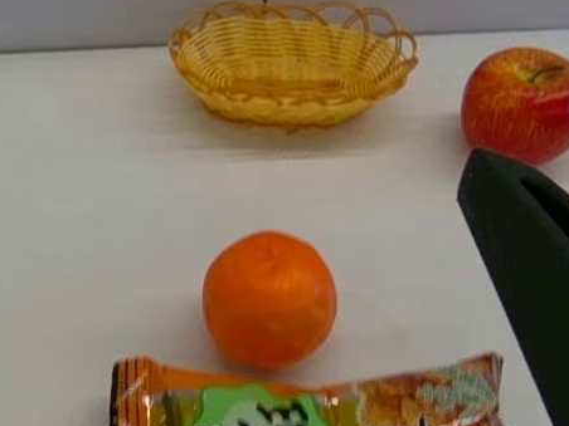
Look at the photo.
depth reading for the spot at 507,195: 12.0 centimetres
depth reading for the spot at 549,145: 60.6 centimetres
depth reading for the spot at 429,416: 43.2 centimetres
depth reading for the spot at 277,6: 66.3 centimetres
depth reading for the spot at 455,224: 59.2 centimetres
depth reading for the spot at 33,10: 64.0 centimetres
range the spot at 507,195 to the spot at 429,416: 33.1 centimetres
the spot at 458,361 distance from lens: 47.3 centimetres
